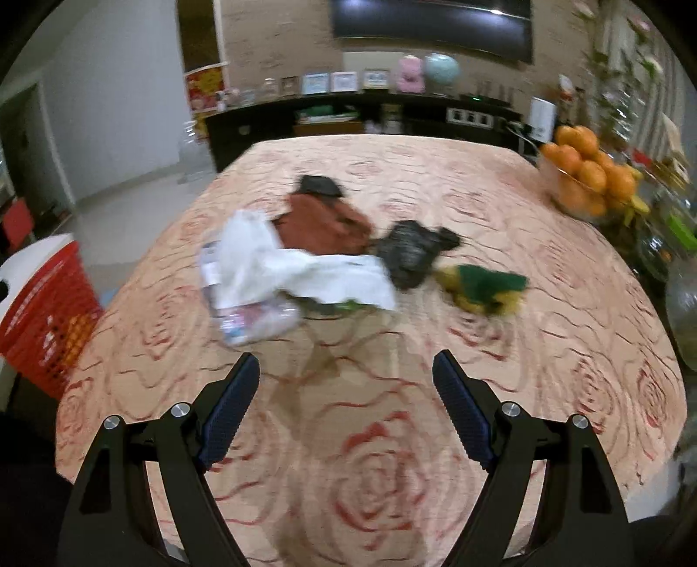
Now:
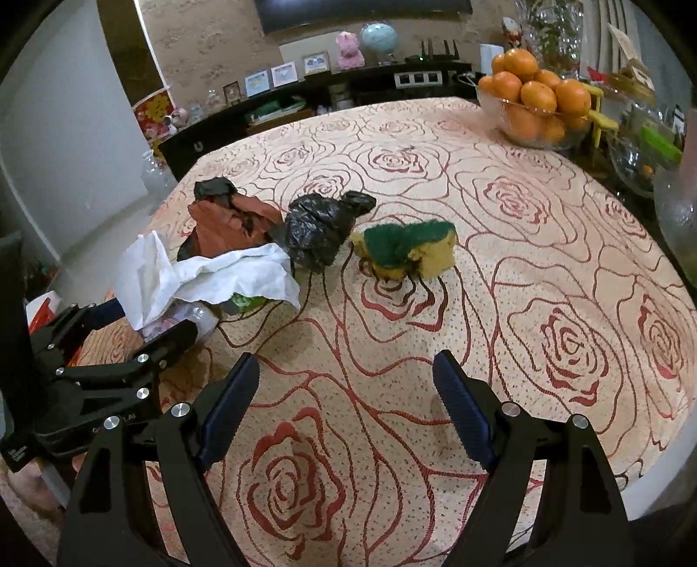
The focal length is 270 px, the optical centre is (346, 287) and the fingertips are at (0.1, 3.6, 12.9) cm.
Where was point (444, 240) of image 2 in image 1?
[523, 291]
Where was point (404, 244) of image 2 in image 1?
[491, 287]
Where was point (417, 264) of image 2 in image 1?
[496, 304]
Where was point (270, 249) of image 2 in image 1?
[370, 261]
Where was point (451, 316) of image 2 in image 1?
[512, 351]
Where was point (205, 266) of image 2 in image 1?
[315, 262]
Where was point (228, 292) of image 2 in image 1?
[339, 295]
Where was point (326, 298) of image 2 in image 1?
[413, 317]
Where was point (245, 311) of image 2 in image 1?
[333, 313]
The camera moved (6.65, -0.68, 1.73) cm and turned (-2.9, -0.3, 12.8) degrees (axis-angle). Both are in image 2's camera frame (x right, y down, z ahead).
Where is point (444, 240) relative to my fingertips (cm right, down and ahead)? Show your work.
Same point in image 1: (523, 291)
Lens distortion: too large to triangulate
Depth ≈ 13.9 cm
Right of the camera ≈ 5.3 cm
Down from the camera ≈ -2.6 cm
Offset = (right, down, depth) − fingertips = (5.3, -2.6, 13.9) − (0.1, 3.6, 12.9) = (5.2, -6.2, 1.0) cm
Would the fingertips close on that exact spot? no
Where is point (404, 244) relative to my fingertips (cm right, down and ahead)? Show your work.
Same point in image 1: (491, 287)
Lens distortion: too large to triangulate
Depth ≈ 14.9 cm
Right of the camera = (x − centre x) × depth / focal length = (404 − 346) × 14.9 / 270 = 3.2 cm
Down from the camera = (y − centre y) × depth / focal length = (244 − 287) × 14.9 / 270 = -2.4 cm
Offset = (right, down, depth) − fingertips = (3.2, -2.4, 14.9) − (0.1, 3.6, 12.9) = (3.1, -6.0, 2.0) cm
Would the fingertips close on that exact spot? no
